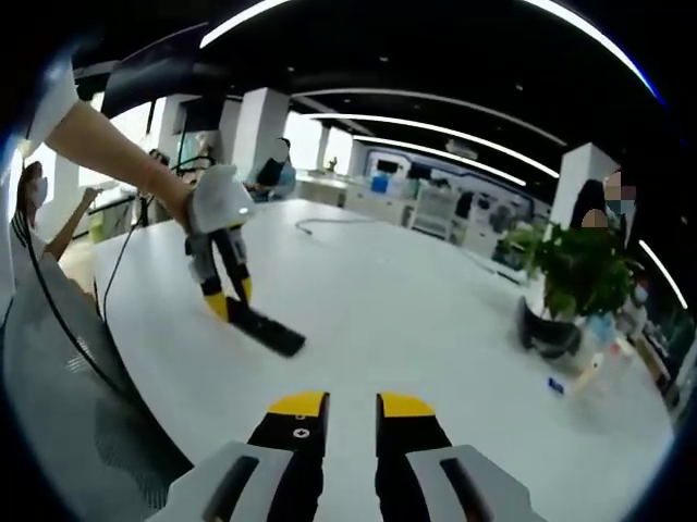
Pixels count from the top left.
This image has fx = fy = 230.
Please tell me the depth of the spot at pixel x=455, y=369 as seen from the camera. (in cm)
About 29.7 cm.
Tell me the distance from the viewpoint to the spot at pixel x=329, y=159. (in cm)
About 494.4 cm.
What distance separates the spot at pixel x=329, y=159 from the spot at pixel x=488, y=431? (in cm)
About 570.7 cm.
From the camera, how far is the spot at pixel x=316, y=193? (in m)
About 3.587 m.
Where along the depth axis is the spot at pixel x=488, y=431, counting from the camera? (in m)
About 0.199 m.
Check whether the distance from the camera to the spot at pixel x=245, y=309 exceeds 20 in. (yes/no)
No.
